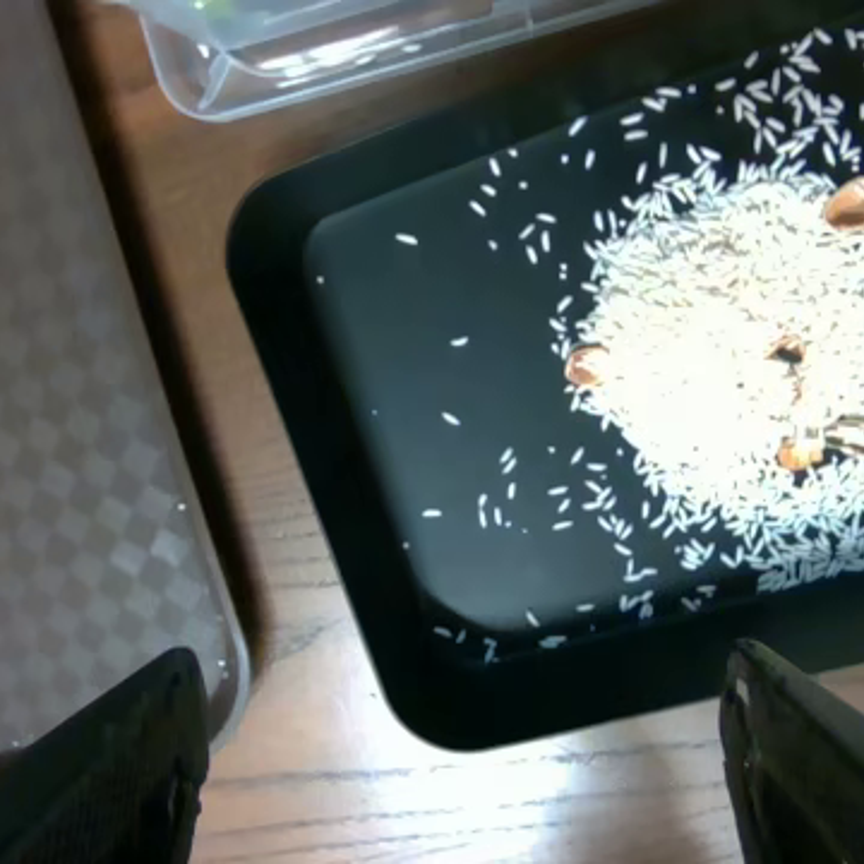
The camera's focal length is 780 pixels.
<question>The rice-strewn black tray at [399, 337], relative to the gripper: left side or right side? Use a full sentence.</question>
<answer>From the hand's current position, the rice-strewn black tray at [399, 337] is to the left.</answer>
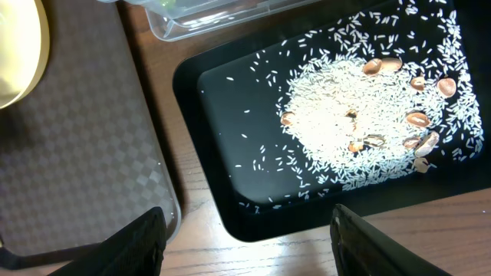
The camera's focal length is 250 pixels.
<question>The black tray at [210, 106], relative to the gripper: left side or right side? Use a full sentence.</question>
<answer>From the hand's current position, the black tray at [210, 106] is to the left.</answer>
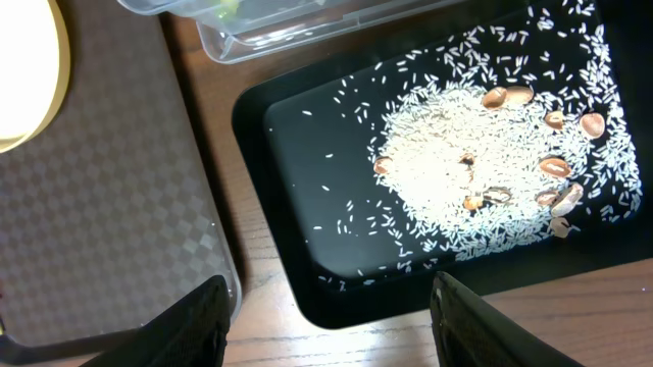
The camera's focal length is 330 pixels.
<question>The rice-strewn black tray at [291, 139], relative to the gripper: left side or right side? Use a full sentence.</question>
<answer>From the hand's current position, the rice-strewn black tray at [291, 139] is to the left.</answer>
